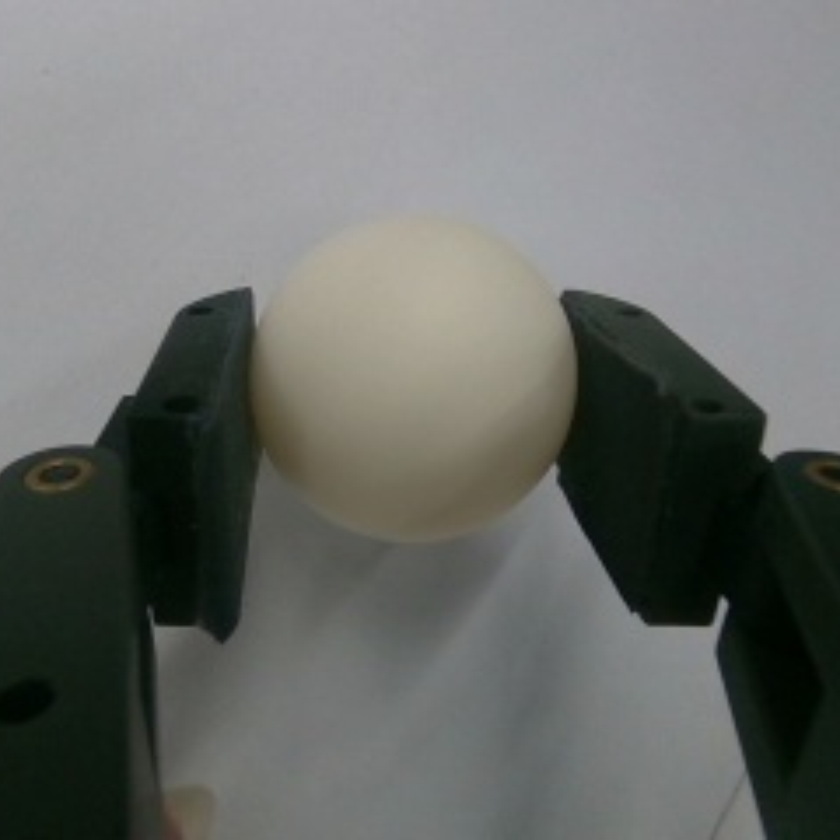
I need the width of the white ball. (in mm)
=> Maybe 39 mm.
What depth does the camera see the white ball at in mm?
=> It's 82 mm away.
